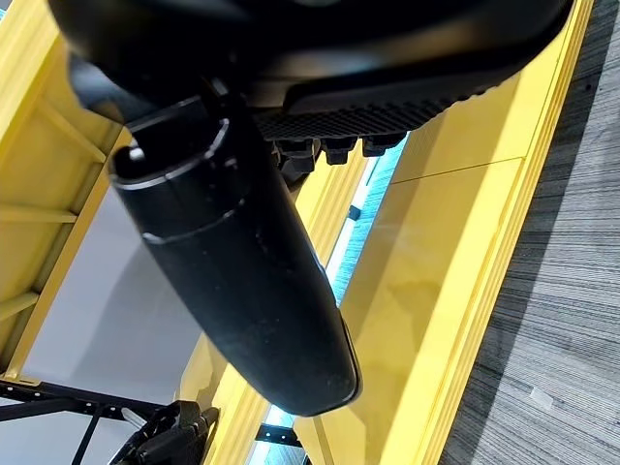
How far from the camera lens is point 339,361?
82 millimetres

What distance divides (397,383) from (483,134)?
0.530 metres

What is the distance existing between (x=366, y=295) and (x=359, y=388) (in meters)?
0.667

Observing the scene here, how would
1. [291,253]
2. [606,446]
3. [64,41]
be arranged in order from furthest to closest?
[606,446], [64,41], [291,253]

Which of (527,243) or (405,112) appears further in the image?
(527,243)

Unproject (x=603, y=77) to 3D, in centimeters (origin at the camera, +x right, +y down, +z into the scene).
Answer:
(67.4, -37.4, 65.9)

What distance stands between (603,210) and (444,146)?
33.6 cm

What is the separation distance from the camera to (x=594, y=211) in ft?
1.925

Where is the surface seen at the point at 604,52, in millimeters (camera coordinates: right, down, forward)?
(698, -444, 673)

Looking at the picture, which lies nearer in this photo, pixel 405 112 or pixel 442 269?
pixel 405 112

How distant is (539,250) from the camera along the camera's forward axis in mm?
653

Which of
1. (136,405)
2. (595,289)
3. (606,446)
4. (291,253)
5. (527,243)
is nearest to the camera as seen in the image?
(291,253)

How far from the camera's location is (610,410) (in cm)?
45.6

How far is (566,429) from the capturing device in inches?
19.55

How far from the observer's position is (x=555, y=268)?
2.001 ft

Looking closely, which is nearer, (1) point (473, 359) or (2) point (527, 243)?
(1) point (473, 359)

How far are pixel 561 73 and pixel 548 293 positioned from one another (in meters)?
0.415

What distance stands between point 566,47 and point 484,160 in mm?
227

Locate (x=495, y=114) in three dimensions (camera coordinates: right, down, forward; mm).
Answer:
(385, -261, 608)

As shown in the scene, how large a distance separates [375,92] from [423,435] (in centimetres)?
53.1

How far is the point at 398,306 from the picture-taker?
2.041 ft

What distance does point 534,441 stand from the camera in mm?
530

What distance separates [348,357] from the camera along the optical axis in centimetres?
8.6
